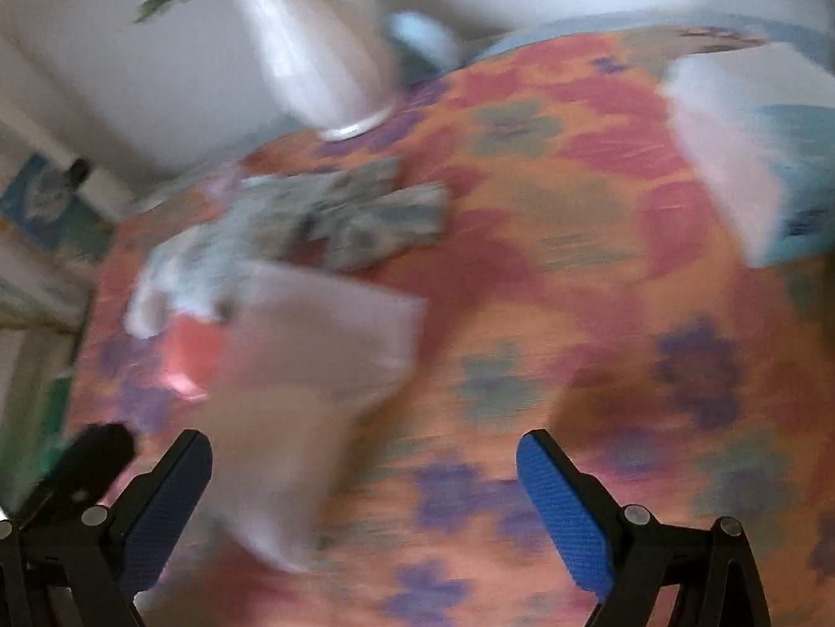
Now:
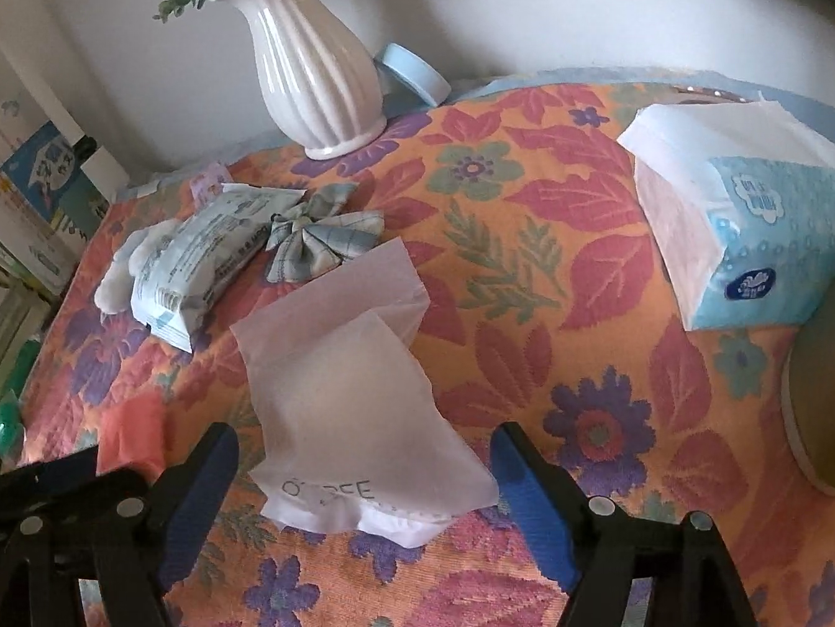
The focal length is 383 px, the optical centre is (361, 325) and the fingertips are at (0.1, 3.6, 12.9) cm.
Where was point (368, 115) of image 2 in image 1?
[385, 87]
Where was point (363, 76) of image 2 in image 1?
[372, 48]
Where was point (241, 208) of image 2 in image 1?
[274, 201]
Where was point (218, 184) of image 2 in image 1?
[237, 181]
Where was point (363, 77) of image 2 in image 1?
[372, 49]
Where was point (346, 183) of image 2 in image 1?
[386, 160]
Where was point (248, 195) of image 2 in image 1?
[277, 188]
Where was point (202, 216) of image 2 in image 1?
[235, 216]
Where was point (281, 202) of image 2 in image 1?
[316, 189]
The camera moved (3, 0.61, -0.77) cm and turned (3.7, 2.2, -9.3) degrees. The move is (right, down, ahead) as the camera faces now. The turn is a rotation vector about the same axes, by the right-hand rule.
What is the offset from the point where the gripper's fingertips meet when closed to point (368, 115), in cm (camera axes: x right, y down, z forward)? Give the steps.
In image 1: (385, 87)
Lens distortion: too large to triangulate
Estimated depth ~ 25.6 cm
Right of the camera ~ 0.5 cm
Down from the camera ~ -15.7 cm
Offset = (right, down, depth) - fingertips = (0.5, -15.7, 25.6) - (0.1, 3.6, 12.9) = (0.4, -19.3, 12.7) cm
If I closed now, would that point be between the fingertips? no
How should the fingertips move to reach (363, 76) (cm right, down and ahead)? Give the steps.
In image 1: (372, 48)
Lens distortion: too large to triangulate
Estimated depth ~ 23.3 cm
Right of the camera ~ 0.1 cm
Down from the camera ~ -17.9 cm
Offset = (right, down, depth) - fingertips = (0.1, -17.9, 23.3) - (0.1, 3.6, 12.9) = (0.0, -21.5, 10.4) cm
If I closed now, would that point be between the fingertips? no
